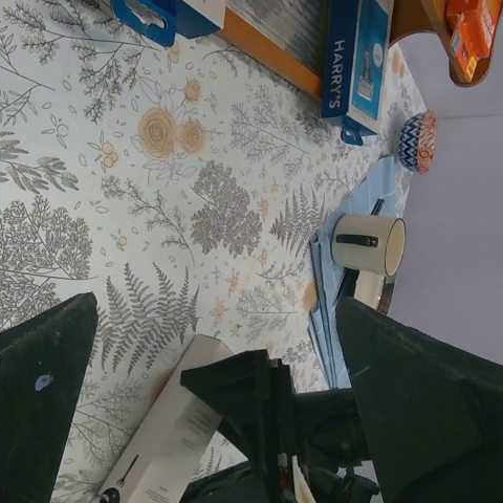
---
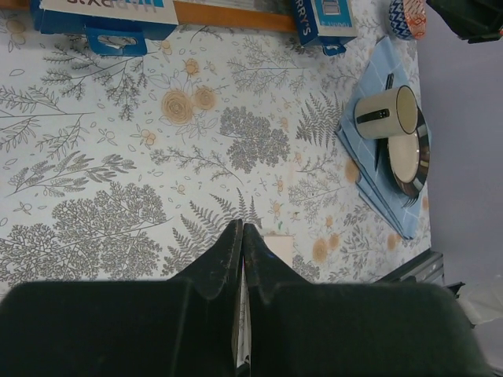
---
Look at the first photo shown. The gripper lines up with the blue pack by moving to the right.
